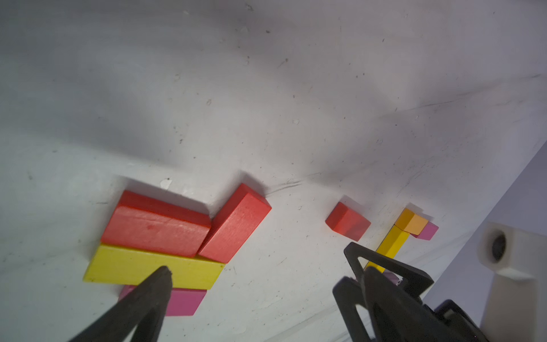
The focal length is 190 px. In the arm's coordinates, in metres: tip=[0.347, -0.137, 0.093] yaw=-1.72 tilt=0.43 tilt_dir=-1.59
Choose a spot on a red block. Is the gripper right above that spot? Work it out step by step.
Red block: at (246, 209)
Where the gripper would land: (235, 207)
Offset right in the picture ≈ 0.008 m
Offset up in the picture ≈ -0.004 m
Picture right, in the arm's axes = (cos(yaw), sin(yaw)) = (cos(-1.72), sin(-1.72)) = (-0.149, -0.989)
Picture up, in the arm's axes = (-sin(yaw), cos(yaw)) = (0.989, -0.149)
Move = offset right · picture right + offset up · picture up = 0.008 · (-0.149, -0.989) + (-0.004) · (0.989, -0.149) = (-0.005, -0.007) m
Goal = tip + move = (0.347, -0.137) + (-0.005, -0.007) = (0.342, -0.144) m
Length of the move = √((-0.005)² + (-0.007)²) = 0.009 m
Lined up (within 0.02 m)? 0.009 < 0.02, so yes
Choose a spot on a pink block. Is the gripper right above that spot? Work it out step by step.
Pink block: at (430, 229)
Where the gripper would land: (235, 207)
Offset right in the picture ≈ 0.335 m
Offset up in the picture ≈ -0.143 m
Picture right, in the arm's axes = (cos(yaw), sin(yaw)) = (cos(-1.72), sin(-1.72)) = (-0.149, -0.989)
Picture up, in the arm's axes = (-sin(yaw), cos(yaw)) = (0.989, -0.149)
Move = offset right · picture right + offset up · picture up = 0.335 · (-0.149, -0.989) + (-0.143) · (0.989, -0.149) = (-0.191, -0.310) m
Goal = tip + move = (0.347, -0.137) + (-0.191, -0.310) = (0.156, -0.447) m
Length of the move = √((-0.191)² + (-0.310)²) = 0.364 m
Lined up (within 0.02 m)? 0.364 ≥ 0.02, so no
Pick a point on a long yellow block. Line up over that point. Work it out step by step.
Long yellow block: at (118, 265)
Where the gripper would land: (235, 207)
Offset right in the picture ≈ -0.080 m
Offset up in the picture ≈ -0.020 m
Picture right, in the arm's axes = (cos(yaw), sin(yaw)) = (cos(-1.72), sin(-1.72)) = (-0.149, -0.989)
Picture up, in the arm's axes = (-sin(yaw), cos(yaw)) = (0.989, -0.149)
Move = offset right · picture right + offset up · picture up = -0.080 · (-0.149, -0.989) + (-0.020) · (0.989, -0.149) = (-0.008, 0.082) m
Goal = tip + move = (0.347, -0.137) + (-0.008, 0.082) = (0.339, -0.055) m
Length of the move = √((-0.008)² + 0.082²) = 0.082 m
Lined up before moving (within 0.02 m)? 0.082 ≥ 0.02, so no
